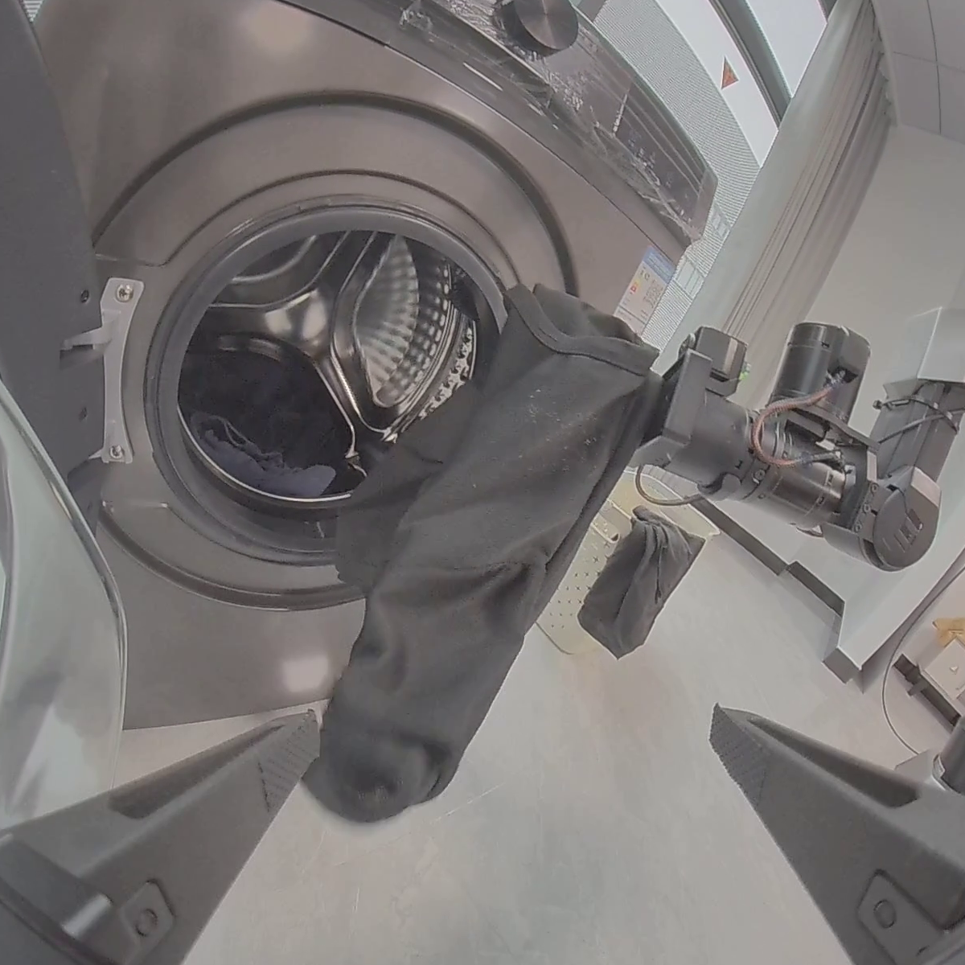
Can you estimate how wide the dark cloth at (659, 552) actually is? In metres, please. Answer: 0.129 m
